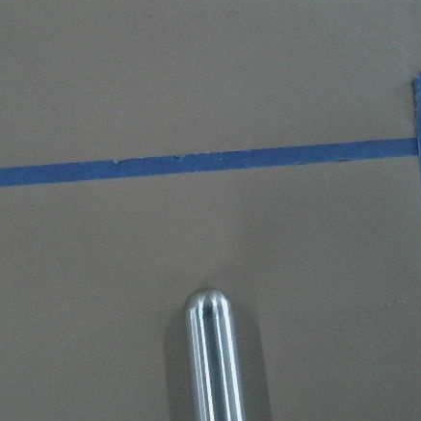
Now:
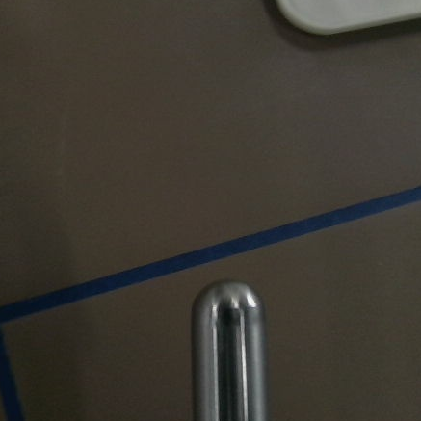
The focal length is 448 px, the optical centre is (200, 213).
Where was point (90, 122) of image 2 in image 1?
out of view
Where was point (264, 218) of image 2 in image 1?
out of view
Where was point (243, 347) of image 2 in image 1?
moved
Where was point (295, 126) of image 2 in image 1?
out of view
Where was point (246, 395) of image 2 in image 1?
moved
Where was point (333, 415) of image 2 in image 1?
out of view
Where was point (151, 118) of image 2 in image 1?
out of view
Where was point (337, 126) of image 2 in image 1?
out of view
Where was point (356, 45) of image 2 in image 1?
out of view
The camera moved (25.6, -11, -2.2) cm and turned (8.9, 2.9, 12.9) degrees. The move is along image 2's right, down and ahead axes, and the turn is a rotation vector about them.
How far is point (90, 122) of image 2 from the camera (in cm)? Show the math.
Match in image 1: out of view, so can't triangulate
Estimated depth ≈ 32.4 cm
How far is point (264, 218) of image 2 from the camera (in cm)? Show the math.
Match in image 1: out of view, so can't triangulate
Estimated depth ≈ 32.0 cm
